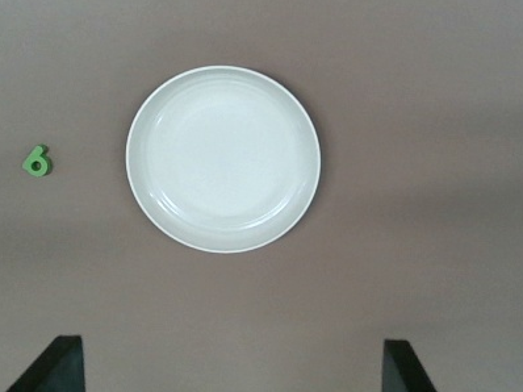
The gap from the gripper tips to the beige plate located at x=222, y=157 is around 38cm.
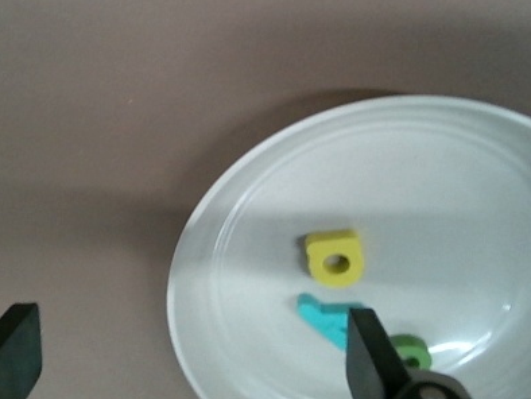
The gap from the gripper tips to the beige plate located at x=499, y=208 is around 14cm.
